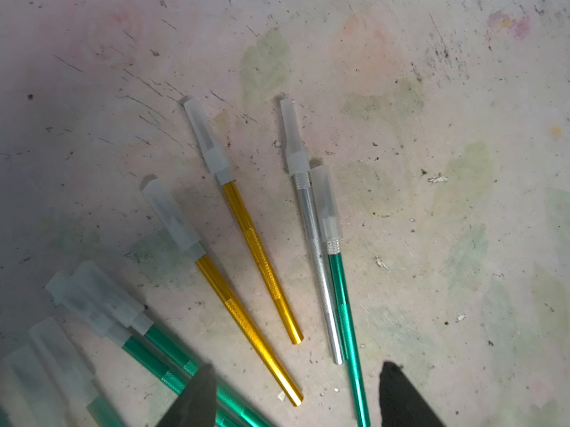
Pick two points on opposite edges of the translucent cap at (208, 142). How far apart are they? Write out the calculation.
Real span ≈ 4.8 cm
Opposite edges: (189, 97), (225, 183)
Span in the image = √((225 − 189)² + (183 − 97)²) = 93 px
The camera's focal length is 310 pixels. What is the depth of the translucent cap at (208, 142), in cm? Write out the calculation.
Distance = focal length × real span / span in the image = 310 × 4.8 / 93 = 16.0 cm
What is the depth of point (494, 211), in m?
0.186
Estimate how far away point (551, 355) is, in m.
0.184
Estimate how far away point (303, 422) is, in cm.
17.4
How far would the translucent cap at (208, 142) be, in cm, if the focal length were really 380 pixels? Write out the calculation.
Distance = focal length × real span / span in the image = 380 × 4.8 / 93 = 19.6 cm
